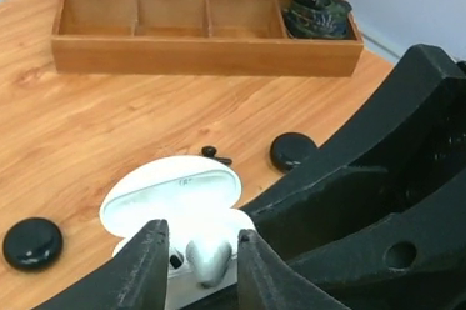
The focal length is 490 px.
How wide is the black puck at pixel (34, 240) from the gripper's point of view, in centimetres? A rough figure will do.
5 cm.
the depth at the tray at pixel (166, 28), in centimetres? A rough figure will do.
61 cm.
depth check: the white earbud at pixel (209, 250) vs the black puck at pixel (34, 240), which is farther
The black puck.
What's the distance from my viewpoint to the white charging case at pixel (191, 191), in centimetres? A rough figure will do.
16 cm.
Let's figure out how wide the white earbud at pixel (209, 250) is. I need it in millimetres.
13 mm.
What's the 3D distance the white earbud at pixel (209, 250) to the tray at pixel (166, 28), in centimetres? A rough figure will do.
51 cm.
